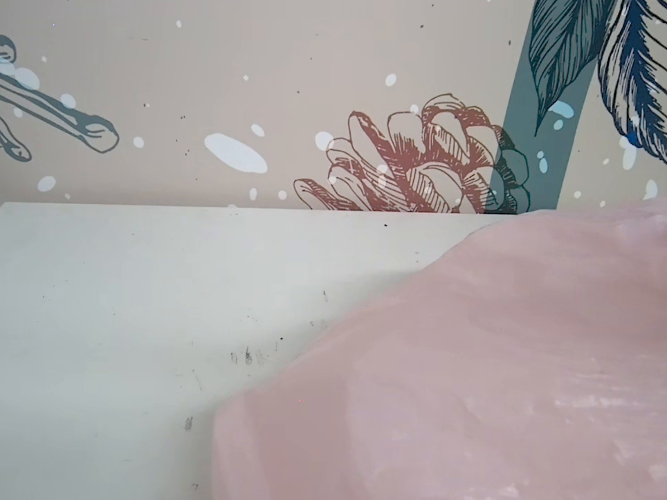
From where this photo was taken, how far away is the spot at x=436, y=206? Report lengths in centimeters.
54.3 cm

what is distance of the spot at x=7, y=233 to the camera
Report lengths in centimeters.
39.7 cm

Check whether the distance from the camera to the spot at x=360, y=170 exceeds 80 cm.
no

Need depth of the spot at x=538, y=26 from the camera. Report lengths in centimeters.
48.4 cm

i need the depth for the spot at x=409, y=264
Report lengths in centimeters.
42.6 cm

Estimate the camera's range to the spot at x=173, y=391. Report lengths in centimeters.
27.0 cm

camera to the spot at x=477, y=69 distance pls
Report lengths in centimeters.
49.1 cm

